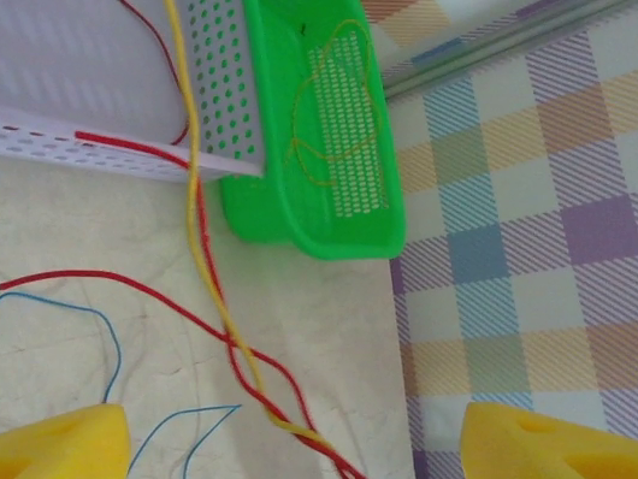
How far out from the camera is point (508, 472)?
0.252ft

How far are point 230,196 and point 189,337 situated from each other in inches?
5.41

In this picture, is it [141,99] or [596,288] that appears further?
[596,288]

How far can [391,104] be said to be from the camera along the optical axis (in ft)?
2.977

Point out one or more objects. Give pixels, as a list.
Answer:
- yellow wire (334, 117)
- blue cable (118, 348)

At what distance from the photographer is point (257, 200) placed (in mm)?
418

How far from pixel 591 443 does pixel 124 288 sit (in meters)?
0.339

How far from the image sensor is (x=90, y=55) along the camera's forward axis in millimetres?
368

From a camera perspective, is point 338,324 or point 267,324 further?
point 338,324

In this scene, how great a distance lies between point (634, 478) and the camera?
7.0 centimetres

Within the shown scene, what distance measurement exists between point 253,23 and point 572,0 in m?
0.573

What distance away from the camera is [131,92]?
0.396 metres

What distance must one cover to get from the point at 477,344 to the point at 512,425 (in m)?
0.733

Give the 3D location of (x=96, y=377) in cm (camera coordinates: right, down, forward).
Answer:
(-15.6, 9.7, 32.0)

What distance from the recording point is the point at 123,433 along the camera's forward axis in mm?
90

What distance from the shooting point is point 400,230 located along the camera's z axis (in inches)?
23.21

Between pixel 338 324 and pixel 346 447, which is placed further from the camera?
pixel 338 324

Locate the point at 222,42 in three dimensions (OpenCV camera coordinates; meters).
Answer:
(-0.089, -0.181, 0.432)
